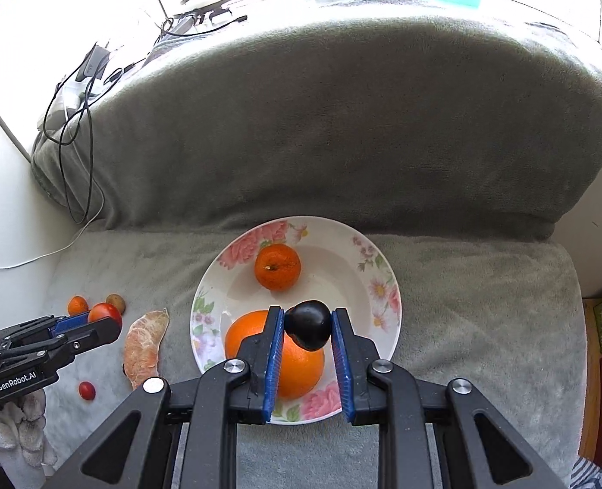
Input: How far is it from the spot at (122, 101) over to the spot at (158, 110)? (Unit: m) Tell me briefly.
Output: 0.048 m or so.
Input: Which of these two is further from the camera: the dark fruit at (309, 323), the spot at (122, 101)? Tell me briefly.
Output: It's the spot at (122, 101).
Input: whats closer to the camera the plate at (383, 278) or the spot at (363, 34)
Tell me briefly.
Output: Going with the spot at (363, 34).
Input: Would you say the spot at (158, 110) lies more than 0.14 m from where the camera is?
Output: yes
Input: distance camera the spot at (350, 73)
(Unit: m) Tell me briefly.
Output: Around 0.151 m.
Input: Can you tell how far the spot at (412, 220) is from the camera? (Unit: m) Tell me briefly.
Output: It's about 0.247 m away.
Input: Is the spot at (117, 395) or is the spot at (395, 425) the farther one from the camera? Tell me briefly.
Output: The spot at (117, 395), I'd say.
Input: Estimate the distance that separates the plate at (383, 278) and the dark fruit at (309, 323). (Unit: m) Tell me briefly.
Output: The distance is about 0.109 m.
